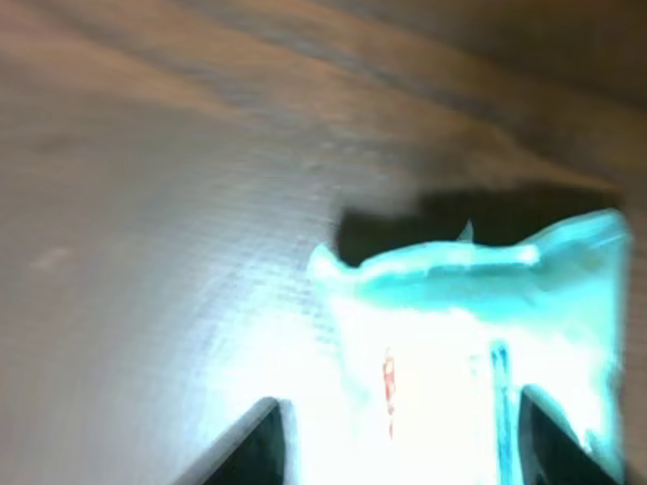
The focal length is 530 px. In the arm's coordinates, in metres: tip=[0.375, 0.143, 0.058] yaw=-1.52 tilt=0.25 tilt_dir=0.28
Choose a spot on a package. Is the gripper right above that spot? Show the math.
Package: pixel (474, 320)
Going straight down, the gripper lands at: (398, 344)
Error right in the image ≈ 0.019 m
Error up in the image ≈ 0.009 m
Image right, in the arm's axes = (cos(yaw), sin(yaw)) = (cos(-1.52), sin(-1.52)) = (0.051, -0.999)
Image up, in the arm's axes = (-sin(yaw), cos(yaw)) = (0.999, 0.051)
Move = error right * image right + error up * image up = 0.019 * (0.051, -0.999) + 0.009 * (0.999, 0.051) = (0.010, -0.019) m
New position = tip + move = (0.375, 0.143) + (0.010, -0.019) = (0.385, 0.124) m
Length of the move = sqrt(0.010^2 + (-0.019)^2) = 0.021 m
Lined up (within 0.02 m)? 0.021 >= 0.02, so no
